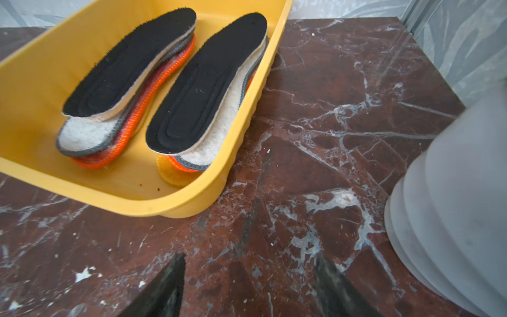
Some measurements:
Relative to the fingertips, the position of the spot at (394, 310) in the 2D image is lower.
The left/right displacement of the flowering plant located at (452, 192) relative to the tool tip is 100mm right.
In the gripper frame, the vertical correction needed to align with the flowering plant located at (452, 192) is 35mm up.
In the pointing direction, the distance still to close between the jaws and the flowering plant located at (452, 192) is 10mm.
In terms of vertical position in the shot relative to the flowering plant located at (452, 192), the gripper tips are further down.
